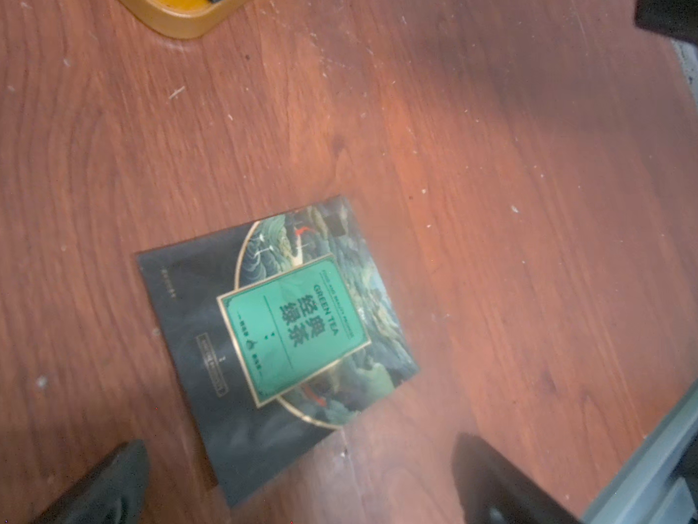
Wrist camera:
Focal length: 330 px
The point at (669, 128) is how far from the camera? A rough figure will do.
approx. 16 inches
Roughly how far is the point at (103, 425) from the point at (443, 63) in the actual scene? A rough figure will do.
approx. 10 inches
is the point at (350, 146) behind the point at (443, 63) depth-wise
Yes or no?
no
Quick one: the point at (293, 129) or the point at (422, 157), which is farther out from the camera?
the point at (422, 157)
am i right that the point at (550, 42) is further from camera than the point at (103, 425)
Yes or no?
yes
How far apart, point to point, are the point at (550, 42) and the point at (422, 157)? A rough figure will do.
approx. 8 inches
